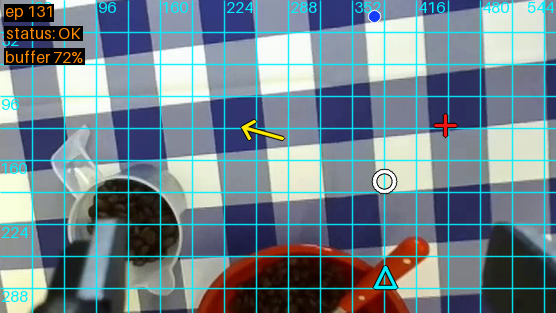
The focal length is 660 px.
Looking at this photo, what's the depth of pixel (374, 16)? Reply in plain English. Close to 19.9 inches.
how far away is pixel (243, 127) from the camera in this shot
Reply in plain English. Somewhere near 20.5 inches.
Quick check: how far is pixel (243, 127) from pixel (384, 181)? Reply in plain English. Looks like 4.6 inches.
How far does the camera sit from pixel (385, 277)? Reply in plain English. Close to 18.2 inches.
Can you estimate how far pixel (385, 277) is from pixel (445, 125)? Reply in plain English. 5.1 inches or so.
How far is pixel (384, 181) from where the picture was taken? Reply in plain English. The camera is 20.7 inches from pixel (384, 181).
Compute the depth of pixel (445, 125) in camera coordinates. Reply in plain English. It's roughly 20.4 inches from the lens.
